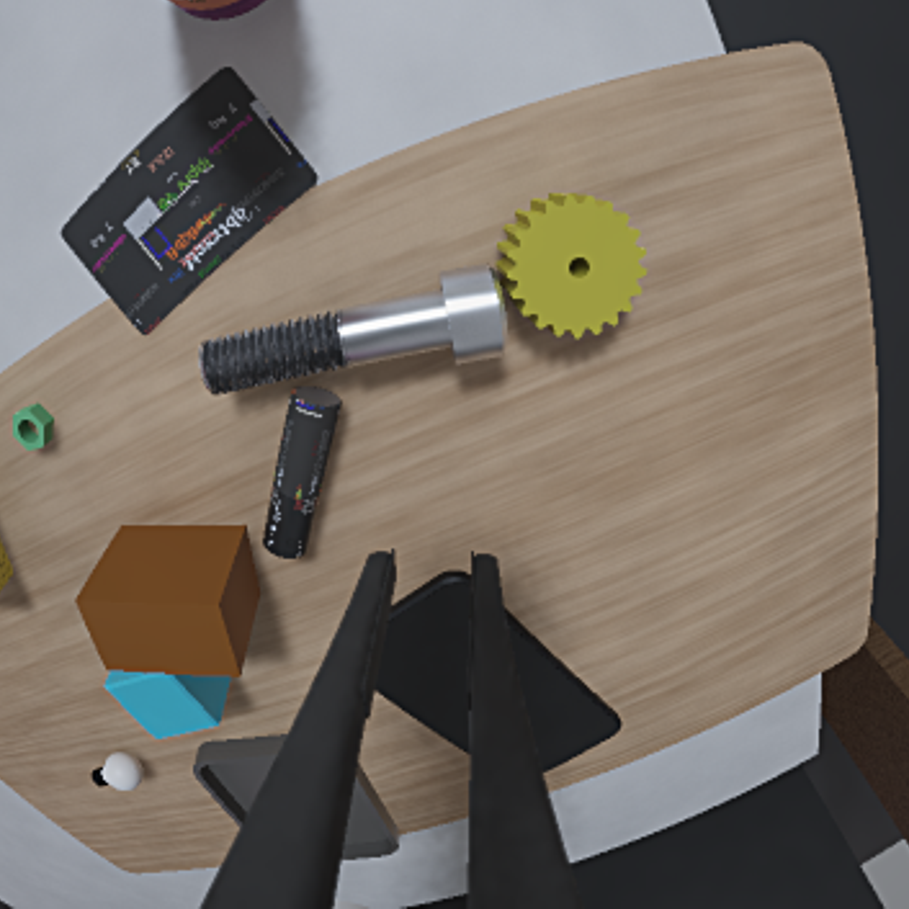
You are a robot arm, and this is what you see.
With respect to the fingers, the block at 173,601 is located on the left.
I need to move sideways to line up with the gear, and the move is 3.3 centimeters right.
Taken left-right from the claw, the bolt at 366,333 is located 2.5 centimeters left.
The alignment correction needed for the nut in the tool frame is 17.6 centimeters left and 0.3 centimeters up.
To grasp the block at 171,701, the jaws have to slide left.
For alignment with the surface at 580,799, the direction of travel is right.
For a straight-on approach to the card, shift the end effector 8.9 centimeters left and 8.1 centimeters up.
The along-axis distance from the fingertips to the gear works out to 8.2 centimeters.
